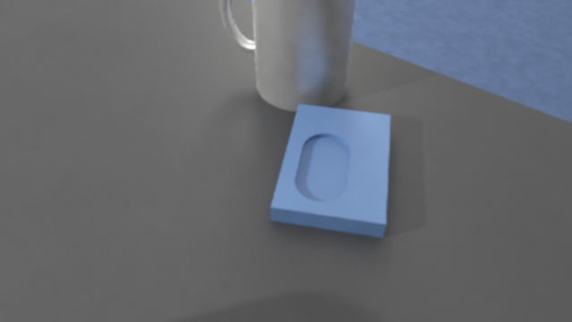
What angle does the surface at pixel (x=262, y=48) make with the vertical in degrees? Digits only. 1
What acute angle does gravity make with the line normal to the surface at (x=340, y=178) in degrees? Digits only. 0
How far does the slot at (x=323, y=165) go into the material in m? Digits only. 0.004
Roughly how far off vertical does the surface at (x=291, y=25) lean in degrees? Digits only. 0
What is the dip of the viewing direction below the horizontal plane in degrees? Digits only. 45
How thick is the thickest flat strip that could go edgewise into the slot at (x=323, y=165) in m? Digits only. 0.034
